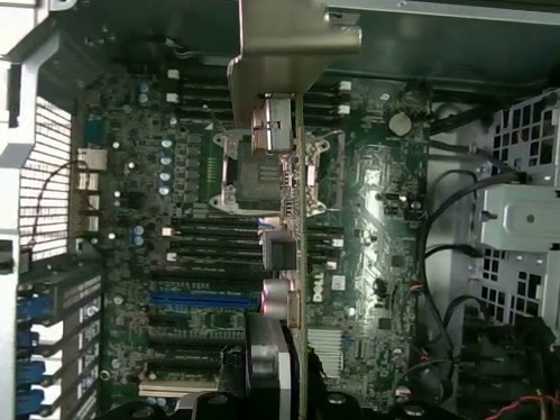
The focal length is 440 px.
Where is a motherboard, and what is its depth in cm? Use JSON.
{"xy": [187, 193], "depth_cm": 38.9}
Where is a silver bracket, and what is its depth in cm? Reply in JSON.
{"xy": [526, 218], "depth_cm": 32.0}
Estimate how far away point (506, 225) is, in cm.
32.0
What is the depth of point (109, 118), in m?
0.389
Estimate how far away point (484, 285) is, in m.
0.406
